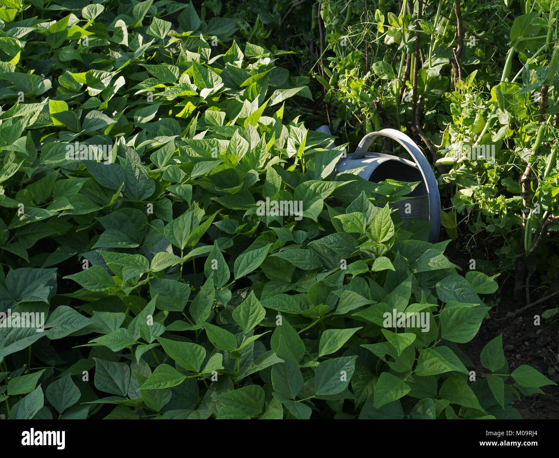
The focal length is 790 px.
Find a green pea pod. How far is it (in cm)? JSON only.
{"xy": [527, 235], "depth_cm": 161.2}
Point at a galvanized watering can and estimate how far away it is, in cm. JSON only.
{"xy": [400, 172], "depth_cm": 185.4}
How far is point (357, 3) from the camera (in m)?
2.034
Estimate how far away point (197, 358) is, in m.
1.126
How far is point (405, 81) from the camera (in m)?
1.842
